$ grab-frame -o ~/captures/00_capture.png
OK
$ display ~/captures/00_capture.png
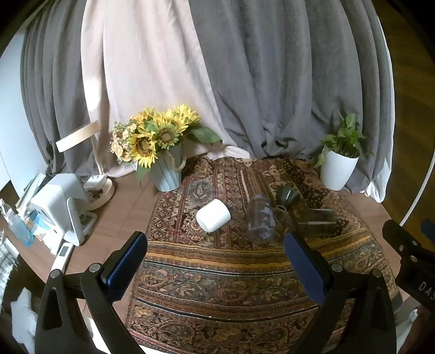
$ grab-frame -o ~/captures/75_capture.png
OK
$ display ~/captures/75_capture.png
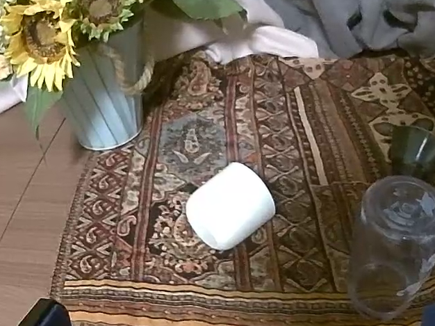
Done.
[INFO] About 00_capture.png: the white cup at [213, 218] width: 0.081 meters
